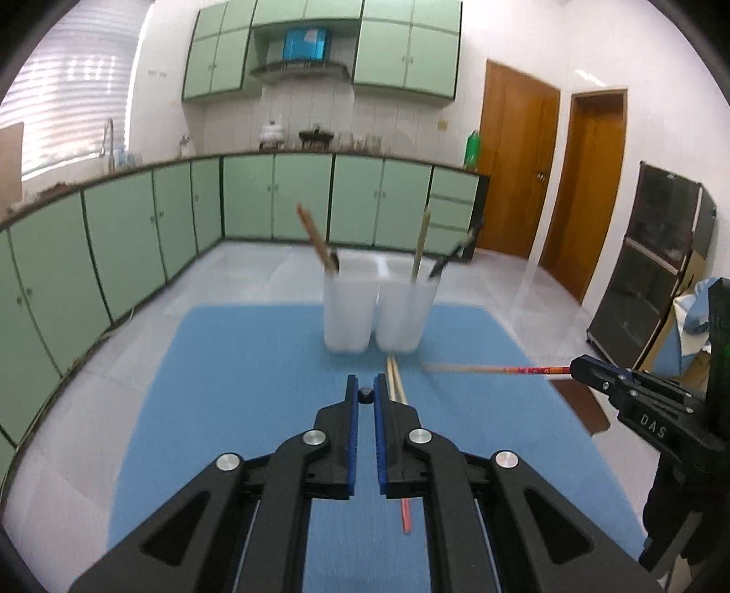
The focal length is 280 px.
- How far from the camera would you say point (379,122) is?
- I'd estimate 83 in.
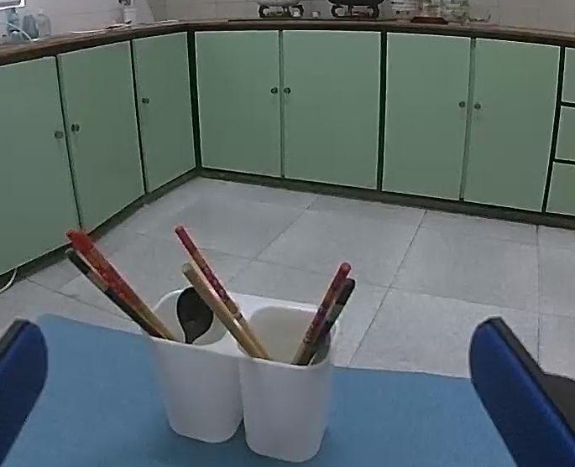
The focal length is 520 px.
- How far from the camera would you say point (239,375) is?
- I'd estimate 15 in.
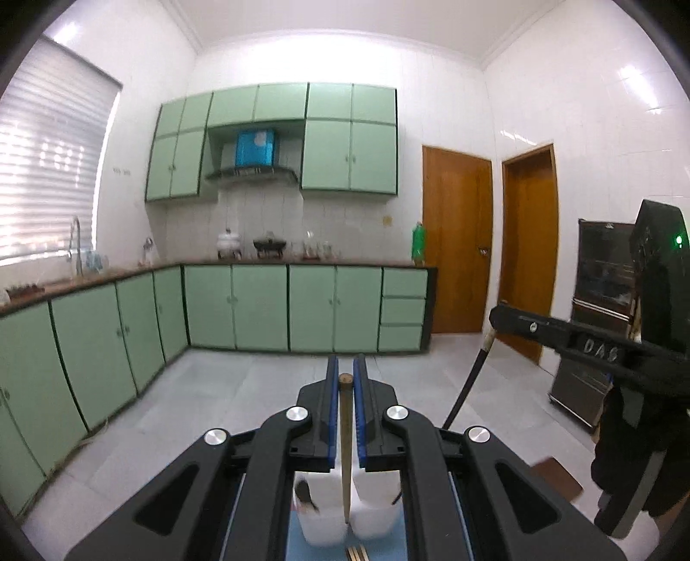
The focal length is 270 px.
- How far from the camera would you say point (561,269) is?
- I'd estimate 66 in.
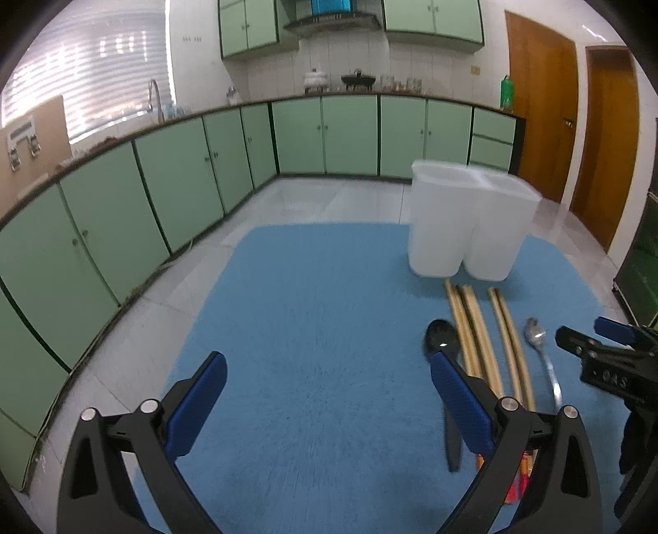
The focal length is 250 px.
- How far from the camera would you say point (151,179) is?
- I'd estimate 39 in.
